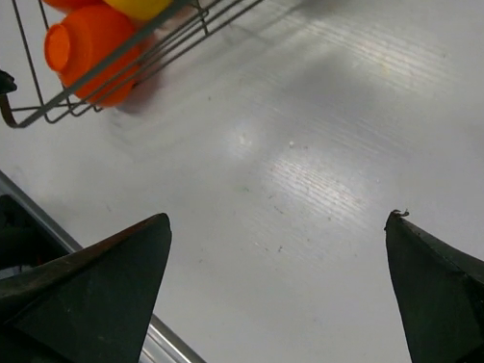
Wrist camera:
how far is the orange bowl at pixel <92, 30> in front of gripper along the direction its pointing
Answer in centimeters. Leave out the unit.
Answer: 27.2
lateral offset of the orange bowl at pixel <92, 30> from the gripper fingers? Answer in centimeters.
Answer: left by 19.5
